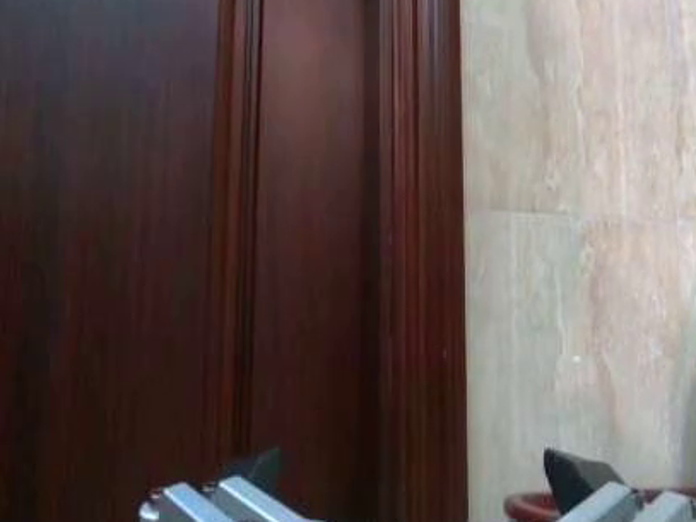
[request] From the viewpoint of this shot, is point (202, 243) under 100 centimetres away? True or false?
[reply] True.
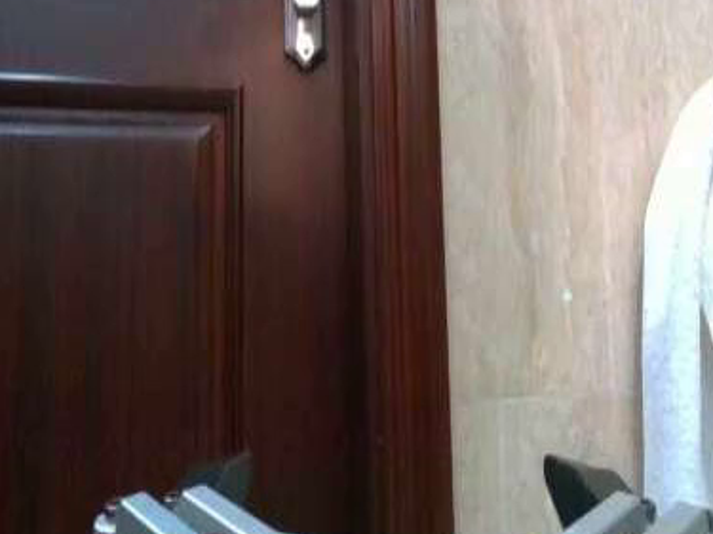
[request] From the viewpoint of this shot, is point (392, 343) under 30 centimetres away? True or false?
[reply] False.
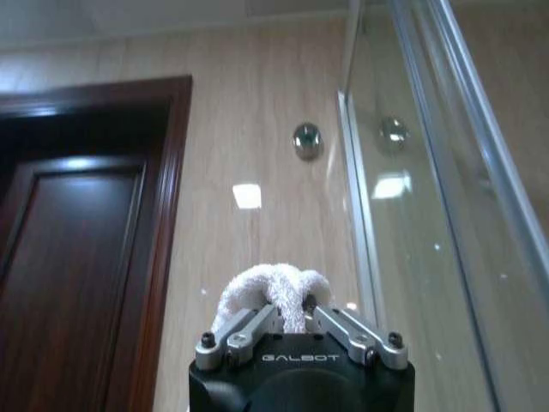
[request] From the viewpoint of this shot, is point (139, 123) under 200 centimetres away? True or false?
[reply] True.
